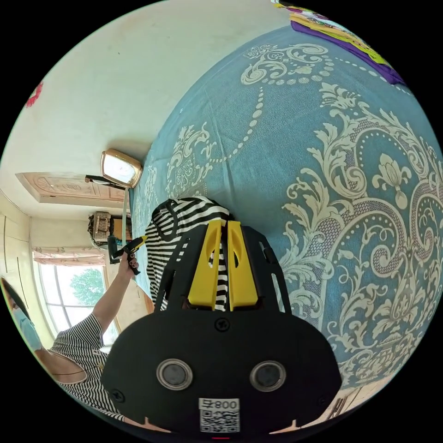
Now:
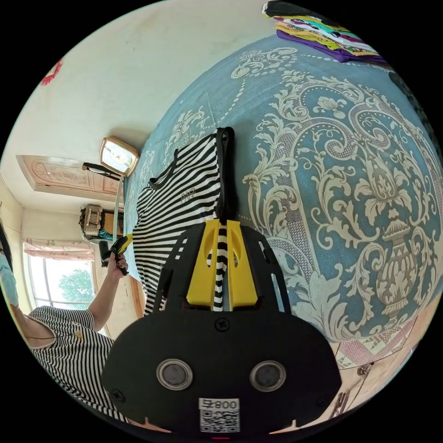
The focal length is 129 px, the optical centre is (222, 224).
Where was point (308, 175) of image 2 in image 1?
[340, 289]
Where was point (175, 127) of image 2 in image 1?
[176, 145]
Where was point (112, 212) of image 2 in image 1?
[120, 217]
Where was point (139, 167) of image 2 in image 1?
[143, 181]
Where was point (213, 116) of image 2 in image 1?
[222, 145]
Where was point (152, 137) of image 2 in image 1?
[154, 148]
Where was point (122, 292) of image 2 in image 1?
[134, 294]
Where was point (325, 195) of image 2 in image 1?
[347, 313]
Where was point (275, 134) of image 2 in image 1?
[314, 214]
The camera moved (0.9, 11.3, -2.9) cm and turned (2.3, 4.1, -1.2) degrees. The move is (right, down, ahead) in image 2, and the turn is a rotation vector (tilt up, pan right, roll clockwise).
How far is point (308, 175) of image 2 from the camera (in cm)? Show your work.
Match in image 1: (340, 289)
Lens distortion: too large to triangulate
Depth ~ 11.0 cm
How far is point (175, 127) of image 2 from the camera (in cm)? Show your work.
Match in image 1: (176, 145)
Lens distortion: too large to triangulate
Depth ~ 35.8 cm
